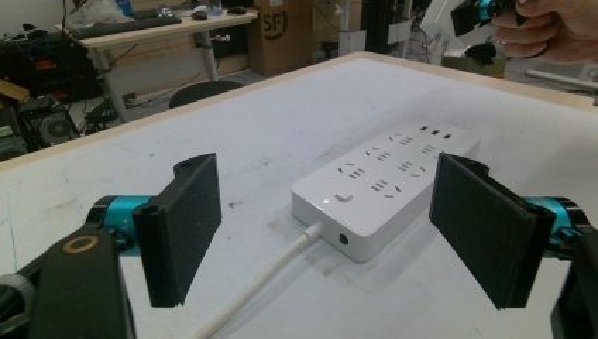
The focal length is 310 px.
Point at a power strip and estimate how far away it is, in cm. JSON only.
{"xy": [365, 194], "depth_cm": 26.2}
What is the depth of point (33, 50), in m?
1.992
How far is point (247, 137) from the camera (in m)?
0.410
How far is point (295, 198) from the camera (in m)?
0.269
